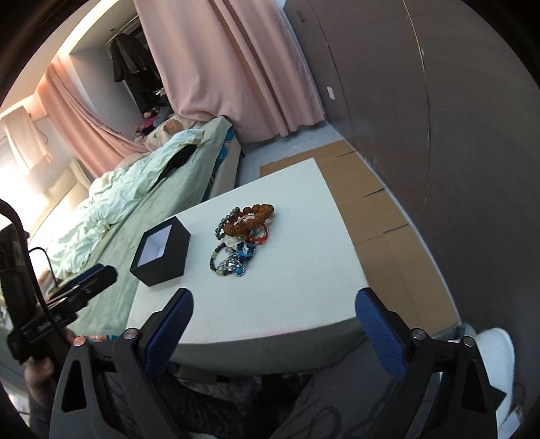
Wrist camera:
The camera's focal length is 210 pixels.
Input: distance camera the spot at pixel (384, 275)
Roughly is fine.
Output: 642 mm.
Input: Camera-to-spot at pixel (386, 168) range? Roughly is fine.
Output: 844 mm.
Input: Looking at this photo, is the spot at pixel (345, 151) or the spot at pixel (287, 187) farther from where the picture was taken?
Output: The spot at pixel (345, 151).
Input: Are the camera and the spot at pixel (443, 234) less than 300 mm apart? Yes or no?
Output: No.
Input: From where the camera is, is the spot at pixel (357, 118) the more distant one compared to the spot at pixel (311, 66)? Yes or no?
Output: No.
